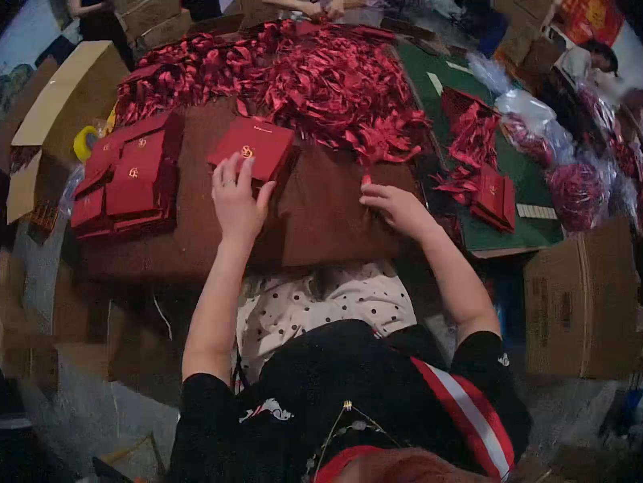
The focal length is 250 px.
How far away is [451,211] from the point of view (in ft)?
1.662

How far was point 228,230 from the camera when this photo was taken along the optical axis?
0.366 metres

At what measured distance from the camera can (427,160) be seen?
539 mm

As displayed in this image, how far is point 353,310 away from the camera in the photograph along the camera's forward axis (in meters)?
0.524

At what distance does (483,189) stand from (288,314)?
536mm

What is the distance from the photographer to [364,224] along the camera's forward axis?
52.3 centimetres

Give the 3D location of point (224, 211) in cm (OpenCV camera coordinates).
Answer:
(-15.3, -4.7, 36.7)

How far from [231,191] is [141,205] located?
236 millimetres

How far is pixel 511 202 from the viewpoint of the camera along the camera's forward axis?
1.595 feet

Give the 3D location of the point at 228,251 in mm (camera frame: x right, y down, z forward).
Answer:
(-144, 16, 363)

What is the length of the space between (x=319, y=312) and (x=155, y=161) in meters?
0.480

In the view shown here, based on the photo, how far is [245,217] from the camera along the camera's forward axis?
1.226 ft

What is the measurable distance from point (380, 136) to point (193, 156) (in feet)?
1.498

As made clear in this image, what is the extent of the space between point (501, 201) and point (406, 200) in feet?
0.950

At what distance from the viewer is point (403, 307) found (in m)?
0.549

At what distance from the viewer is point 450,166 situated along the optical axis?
52.9 cm

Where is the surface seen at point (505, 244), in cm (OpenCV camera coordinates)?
(46.1, 0.8, 49.1)
